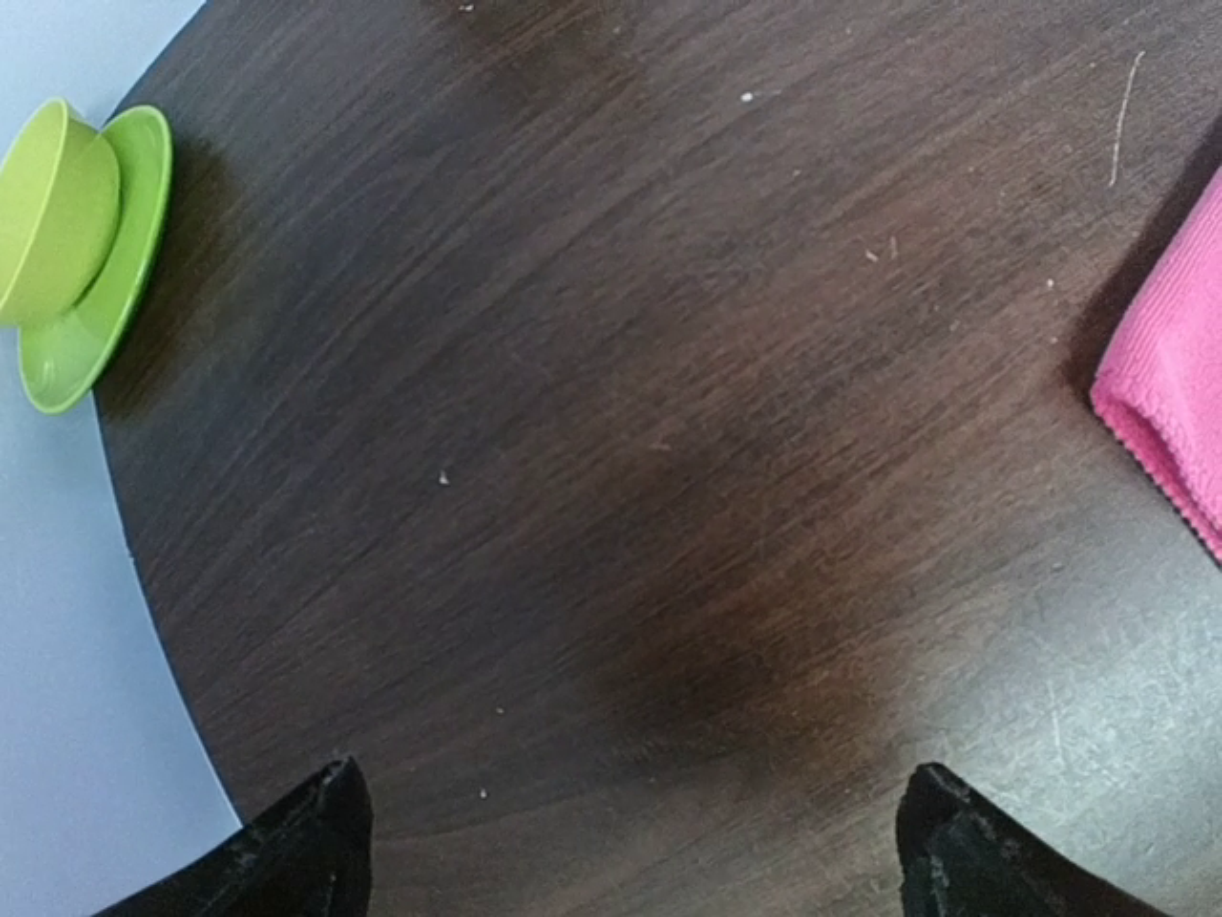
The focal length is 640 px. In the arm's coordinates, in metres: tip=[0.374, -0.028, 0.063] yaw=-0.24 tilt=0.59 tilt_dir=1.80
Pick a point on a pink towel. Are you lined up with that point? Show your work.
Pink towel: pixel (1156, 392)
Spot straight below the gripper: (699, 725)
Error right in the picture ≈ 0.107 m
Error up in the picture ≈ 0.072 m
Picture right, in the arm's axes = (cos(yaw), sin(yaw)) = (cos(-0.24), sin(-0.24)) = (0.971, -0.238)
Picture up, in the arm's axes = (-sin(yaw), cos(yaw)) = (0.238, 0.971)
Move = error right × picture right + error up × picture up = 0.107 × (0.971, -0.238) + 0.072 × (0.238, 0.971) = (0.121, 0.044) m
Goal = tip + move = (0.374, -0.028) + (0.121, 0.044) = (0.495, 0.016) m
Length of the move = √(0.121² + 0.044²) = 0.129 m
Lined up (within 0.02 m)? 0.129 ≥ 0.02, so no
